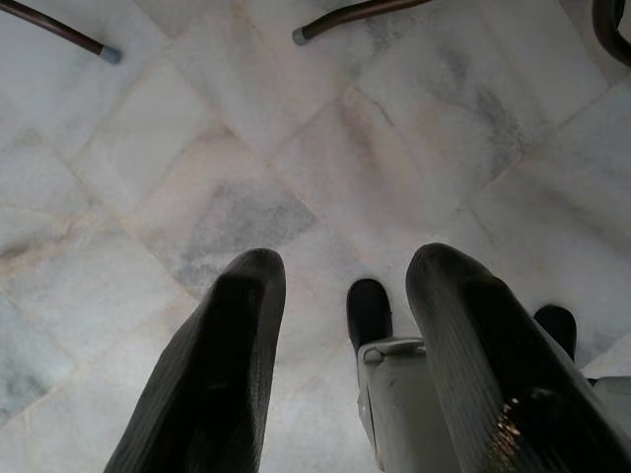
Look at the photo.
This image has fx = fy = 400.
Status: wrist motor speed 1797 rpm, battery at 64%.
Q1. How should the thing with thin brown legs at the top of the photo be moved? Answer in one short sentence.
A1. Lift it rather than dragging it, so the legs don't scratch the floor.

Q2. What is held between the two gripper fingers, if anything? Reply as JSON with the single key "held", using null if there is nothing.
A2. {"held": null}

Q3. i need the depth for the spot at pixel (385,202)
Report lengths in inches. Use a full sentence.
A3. The spot at pixel (385,202) appears at a camera distance of 26.8 inches.

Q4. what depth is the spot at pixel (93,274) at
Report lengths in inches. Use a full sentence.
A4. From the viewpoint of this photo, the spot at pixel (93,274) is 28.0 inches away.

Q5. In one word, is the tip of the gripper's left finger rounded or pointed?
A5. Rounded

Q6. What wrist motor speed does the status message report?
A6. 1797 rpm

